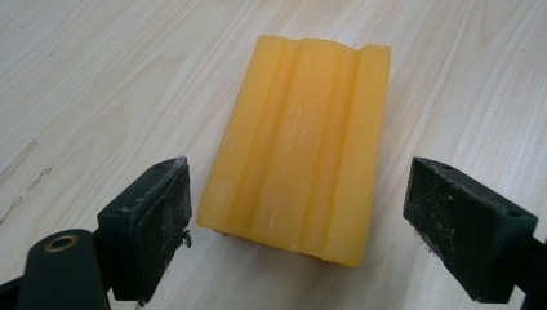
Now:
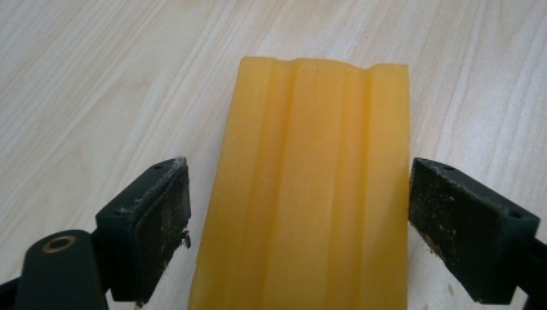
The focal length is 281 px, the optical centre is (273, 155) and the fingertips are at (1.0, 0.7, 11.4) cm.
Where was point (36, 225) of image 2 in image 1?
[81, 162]
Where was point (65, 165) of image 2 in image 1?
[109, 118]
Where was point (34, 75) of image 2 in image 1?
[91, 49]
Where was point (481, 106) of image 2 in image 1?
[458, 92]
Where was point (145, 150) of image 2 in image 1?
[174, 109]
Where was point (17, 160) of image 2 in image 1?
[71, 112]
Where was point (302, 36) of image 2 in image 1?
[312, 30]
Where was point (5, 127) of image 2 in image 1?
[65, 87]
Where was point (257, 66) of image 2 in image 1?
[270, 42]
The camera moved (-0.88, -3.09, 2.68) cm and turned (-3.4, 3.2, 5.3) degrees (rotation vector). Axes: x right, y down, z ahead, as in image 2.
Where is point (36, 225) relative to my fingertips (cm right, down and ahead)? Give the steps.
Match in image 1: (81, 162)
Lens distortion: small
Without the rotation = (81, 162) rotated by (3.4, -3.2, -5.3) degrees = (58, 164)
Disparity in y = 164 - 225 = -61 px
Pixels from centre = 164 - 155 = 9 px
Depth = (focal length · move down - pixels from centre · move ahead) / disparity = (281 · (-3.09) - 9 · 2.68) / (-61) = (-868.29 - 24.12) / (-61) = -892.41 / (-61) = 14.6 cm
Right of the camera ≈ -12.5 cm
Down from the camera ≈ 3.7 cm
Offset = (right, down, depth) - fingertips = (-12.5, 3.7, 14.6) - (1.0, 0.7, 11.4) = (-13.5, 3.0, 3.2) cm
Would the fingertips close on that exact spot? no
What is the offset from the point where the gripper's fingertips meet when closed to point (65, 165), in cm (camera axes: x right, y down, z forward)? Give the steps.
Match in image 1: (109, 118)
Lens distortion: small
Without the rotation = (109, 118) rotated by (3.4, -3.2, -5.3) degrees = (82, 116)
Disparity in y = 116 - 165 = -49 px
Pixels from centre = 116 - 155 = -39 px
Depth = (focal length · move down - pixels from centre · move ahead) / disparity = (281 · (-3.09) - (-39) · 2.68) / (-49) = (-868.29 - (-104.52)) / (-49) = -763.77 / (-49) = 15.6 cm
Right of the camera ≈ -11.7 cm
Down from the camera ≈ 0.6 cm
Offset = (right, down, depth) - fingertips = (-11.7, 0.6, 15.6) - (1.0, 0.7, 11.4) = (-12.7, -0.1, 4.2) cm
Would the fingertips close on that exact spot? no
